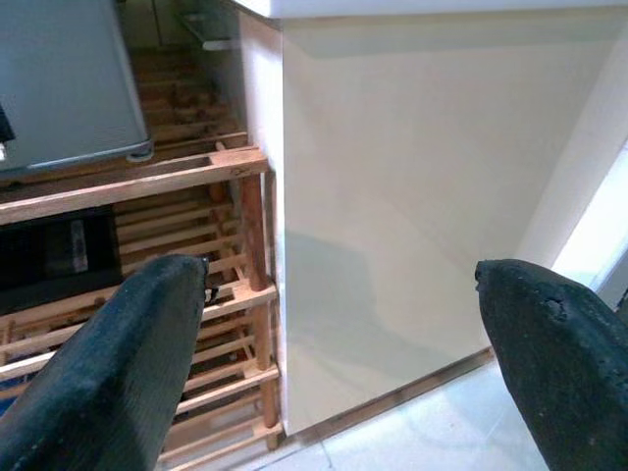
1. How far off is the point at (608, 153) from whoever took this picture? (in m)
0.618m.
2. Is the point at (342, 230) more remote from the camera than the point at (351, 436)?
No.
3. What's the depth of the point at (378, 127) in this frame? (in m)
0.391m.
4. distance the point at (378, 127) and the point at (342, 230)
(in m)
0.127m.
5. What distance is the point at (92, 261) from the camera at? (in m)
0.481m.
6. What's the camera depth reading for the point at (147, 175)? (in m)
0.364m.
